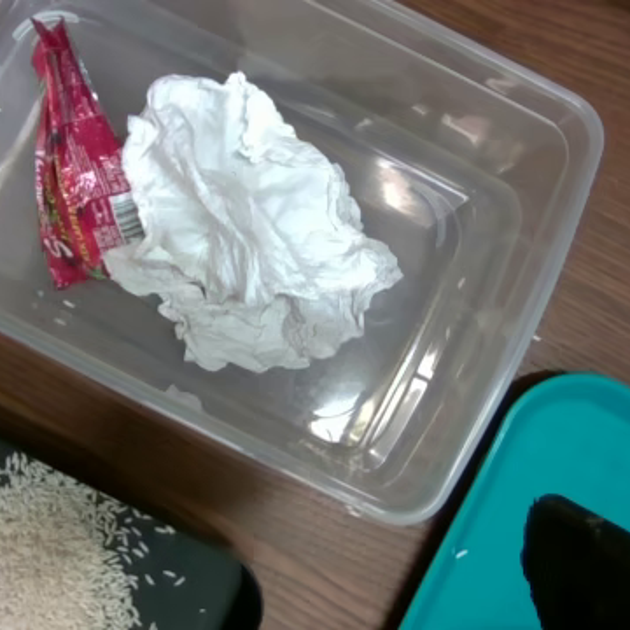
The gripper tips — how far from the red wrapper at (88,210)? I need it in centimeters. Answer in JSON. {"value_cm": 23.9}
